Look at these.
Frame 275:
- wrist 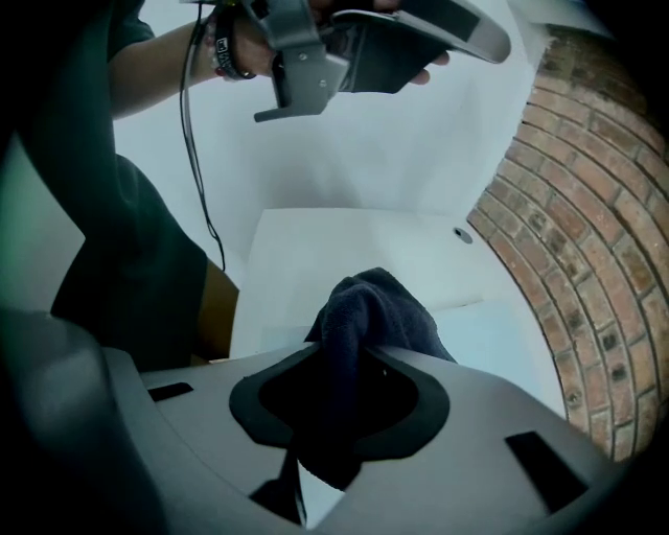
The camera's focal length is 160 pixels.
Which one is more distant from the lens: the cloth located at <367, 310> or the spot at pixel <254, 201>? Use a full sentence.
Of the cloth located at <367, 310> and the spot at pixel <254, 201>, the more distant from the viewpoint is the spot at pixel <254, 201>.
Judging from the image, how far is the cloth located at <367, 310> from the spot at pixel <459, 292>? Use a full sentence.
In the real scene, the cloth located at <367, 310> and the spot at pixel <459, 292> are separated by 246 mm, point to point.
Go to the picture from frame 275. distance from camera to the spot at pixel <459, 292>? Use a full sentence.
The depth of the spot at pixel <459, 292> is 246 mm.
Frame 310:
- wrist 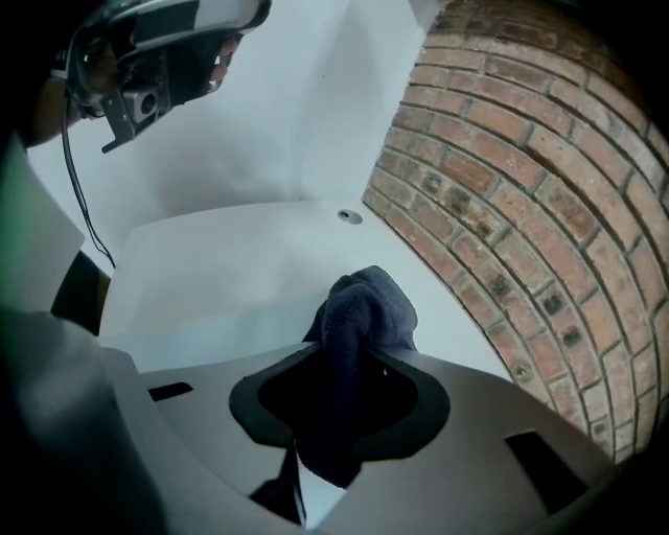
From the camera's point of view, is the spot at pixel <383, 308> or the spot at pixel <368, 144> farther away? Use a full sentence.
In this photo, of the spot at pixel <368, 144> and the spot at pixel <383, 308>, the more distant one is the spot at pixel <368, 144>.
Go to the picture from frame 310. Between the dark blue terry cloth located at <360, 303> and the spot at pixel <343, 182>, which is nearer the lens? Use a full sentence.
For the spot at pixel <343, 182> versus the dark blue terry cloth located at <360, 303>, closer to the camera is the dark blue terry cloth located at <360, 303>.
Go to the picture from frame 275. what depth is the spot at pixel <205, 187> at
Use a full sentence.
Along the camera's viewing axis, the spot at pixel <205, 187> is 323 mm out.
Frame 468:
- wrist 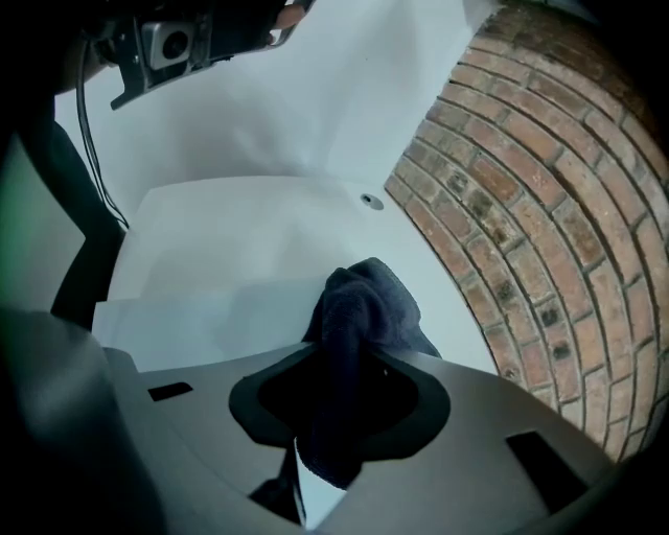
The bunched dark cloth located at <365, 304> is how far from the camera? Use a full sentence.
In camera coordinates, the bunched dark cloth located at <365, 304> has a depth of 112 mm.
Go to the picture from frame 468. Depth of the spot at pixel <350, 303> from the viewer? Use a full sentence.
By my estimate, the spot at pixel <350, 303> is 108 mm from the camera.
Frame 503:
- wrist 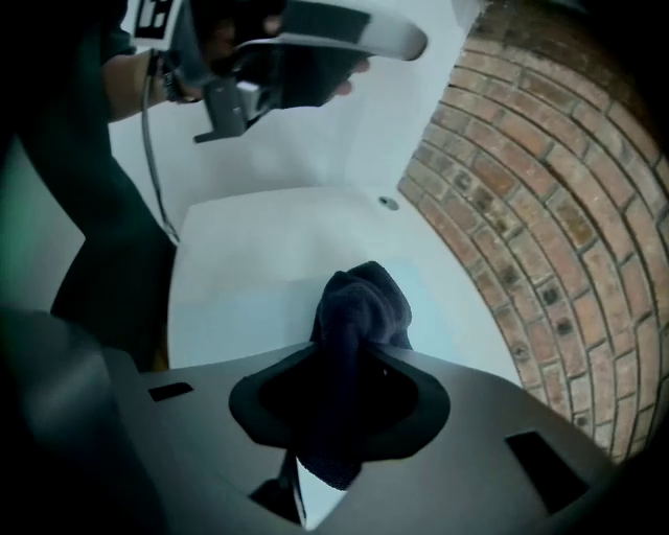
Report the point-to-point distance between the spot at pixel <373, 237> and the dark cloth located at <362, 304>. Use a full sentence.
The spot at pixel <373, 237> and the dark cloth located at <362, 304> sit about 249 mm from each other.
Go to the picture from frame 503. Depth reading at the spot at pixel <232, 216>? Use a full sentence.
The range from the camera to the spot at pixel <232, 216> is 291 mm.
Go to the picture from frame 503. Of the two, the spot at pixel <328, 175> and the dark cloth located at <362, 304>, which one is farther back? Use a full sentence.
Of the pair the spot at pixel <328, 175> and the dark cloth located at <362, 304>, the one farther out is the spot at pixel <328, 175>.
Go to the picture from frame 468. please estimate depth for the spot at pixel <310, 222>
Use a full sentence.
The depth at the spot at pixel <310, 222> is 273 mm.
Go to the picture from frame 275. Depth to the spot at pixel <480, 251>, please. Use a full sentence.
The camera is separated from the spot at pixel <480, 251> by 339 mm.
